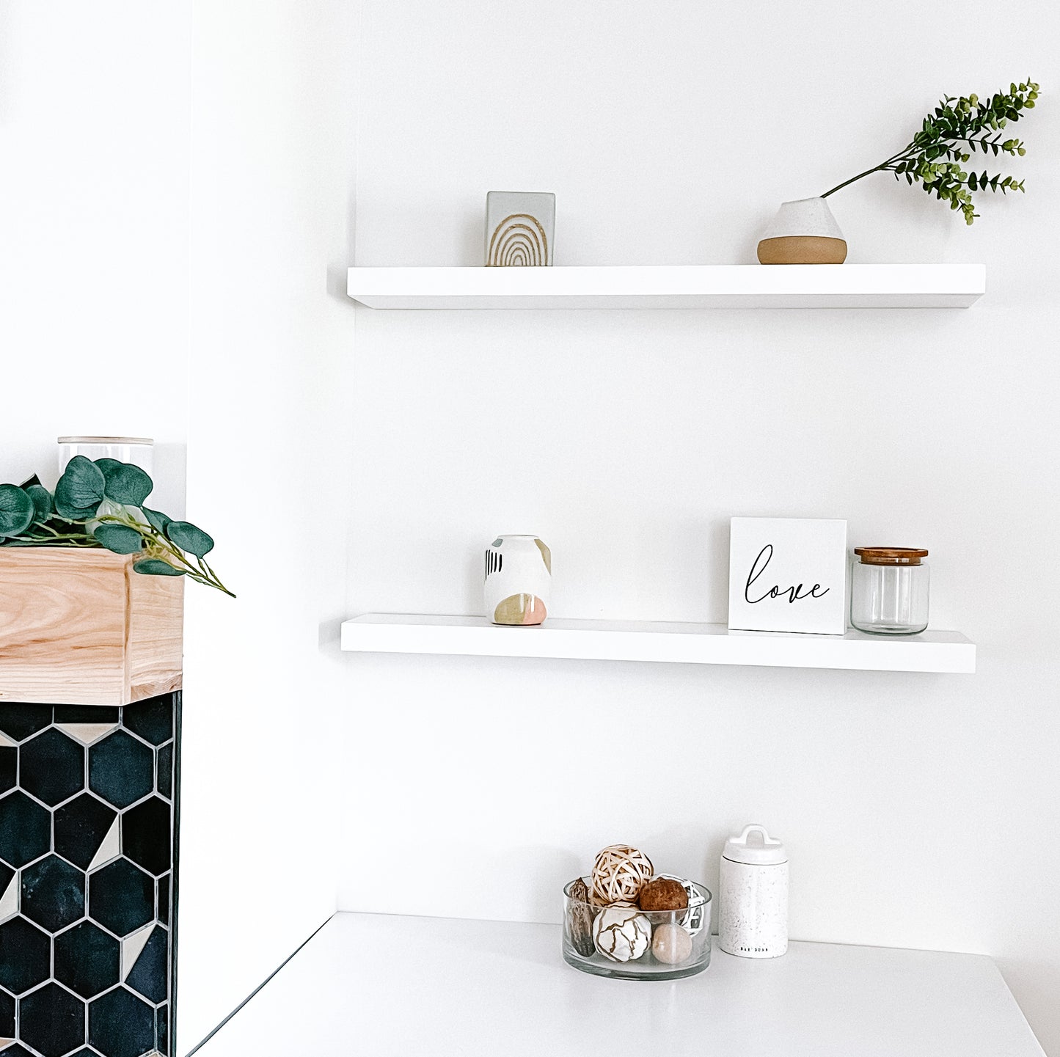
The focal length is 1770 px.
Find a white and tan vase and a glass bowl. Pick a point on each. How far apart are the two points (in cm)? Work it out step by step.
White and tan vase: pixel (517, 580), depth ~ 296.7 cm
Glass bowl: pixel (637, 936), depth ~ 280.4 cm
Gap across the image ~ 59.1 cm
Depth gap = 296.7 - 280.4 = 16.3 cm
Total distance = sqrt(gap across the image**2 + depth gap**2) = sqrt(59.1**2 + 16.3**2) = 61.3 cm
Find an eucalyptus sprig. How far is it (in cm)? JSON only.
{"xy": [960, 145], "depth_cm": 299.4}
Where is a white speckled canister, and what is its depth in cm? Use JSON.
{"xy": [753, 896], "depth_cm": 293.1}
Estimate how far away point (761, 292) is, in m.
2.880
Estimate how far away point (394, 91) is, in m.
3.150
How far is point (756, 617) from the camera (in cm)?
296.4
